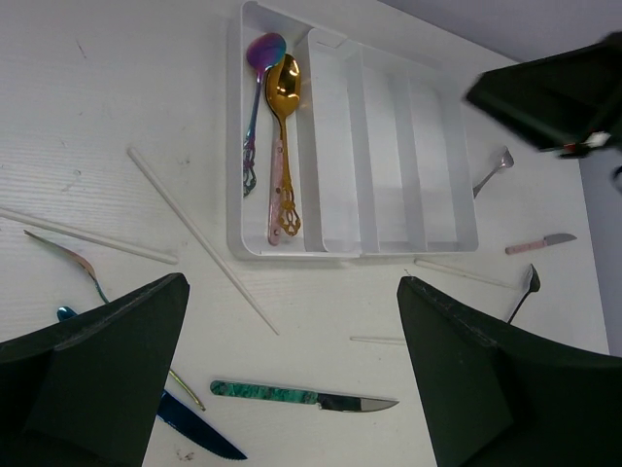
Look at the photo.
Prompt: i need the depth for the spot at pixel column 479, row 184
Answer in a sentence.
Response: That's 60.6 cm.

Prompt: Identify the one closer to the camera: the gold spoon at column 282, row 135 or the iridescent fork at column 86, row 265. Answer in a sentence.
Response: It's the iridescent fork.

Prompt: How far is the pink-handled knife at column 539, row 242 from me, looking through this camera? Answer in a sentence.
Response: I'd estimate 67.0 cm.

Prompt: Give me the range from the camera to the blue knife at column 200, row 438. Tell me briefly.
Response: Around 34.1 cm.

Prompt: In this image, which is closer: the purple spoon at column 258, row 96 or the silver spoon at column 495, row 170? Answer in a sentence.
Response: The purple spoon is closer to the camera.

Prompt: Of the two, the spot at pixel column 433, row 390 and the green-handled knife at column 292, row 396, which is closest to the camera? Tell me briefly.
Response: Closer: the spot at pixel column 433, row 390

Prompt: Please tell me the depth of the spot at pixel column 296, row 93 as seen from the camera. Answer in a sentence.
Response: I'd say 41.8 cm.

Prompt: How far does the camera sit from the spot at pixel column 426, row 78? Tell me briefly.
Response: About 55.5 cm from the camera.

